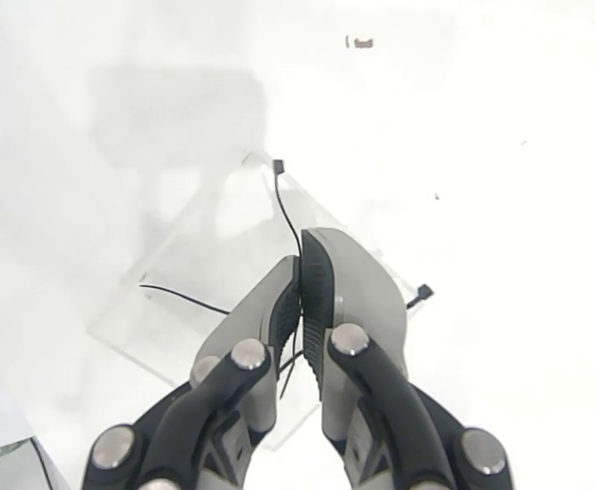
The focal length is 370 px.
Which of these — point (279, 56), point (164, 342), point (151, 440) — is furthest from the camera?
point (164, 342)

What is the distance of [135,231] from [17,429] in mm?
595

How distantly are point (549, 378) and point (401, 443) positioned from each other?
20.5 centimetres

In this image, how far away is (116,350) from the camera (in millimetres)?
185

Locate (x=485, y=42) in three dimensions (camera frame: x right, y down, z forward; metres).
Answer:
(0.084, -0.090, 0.165)

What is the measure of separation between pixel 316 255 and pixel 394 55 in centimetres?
10.8

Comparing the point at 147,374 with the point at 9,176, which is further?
the point at 147,374

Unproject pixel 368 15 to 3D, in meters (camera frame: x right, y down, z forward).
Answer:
(0.030, -0.097, 0.157)

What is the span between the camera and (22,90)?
0.497ft

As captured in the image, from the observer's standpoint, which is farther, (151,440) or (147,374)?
(147,374)

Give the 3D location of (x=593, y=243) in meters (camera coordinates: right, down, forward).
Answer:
(0.159, 0.000, 0.197)

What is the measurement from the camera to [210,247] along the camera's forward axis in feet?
0.58

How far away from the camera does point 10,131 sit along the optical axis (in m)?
0.15

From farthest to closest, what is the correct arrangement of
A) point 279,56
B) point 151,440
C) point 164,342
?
point 164,342 > point 279,56 > point 151,440

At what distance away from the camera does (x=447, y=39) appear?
0.535ft

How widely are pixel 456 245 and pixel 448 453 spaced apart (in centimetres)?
13.8

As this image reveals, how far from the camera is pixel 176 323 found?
184mm

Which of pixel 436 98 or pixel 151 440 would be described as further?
pixel 436 98

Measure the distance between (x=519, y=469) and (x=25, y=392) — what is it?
292 mm

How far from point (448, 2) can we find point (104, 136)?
6.25 inches

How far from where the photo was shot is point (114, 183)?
16.4cm

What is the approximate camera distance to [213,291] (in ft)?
0.60

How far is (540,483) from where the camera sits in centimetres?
23.8
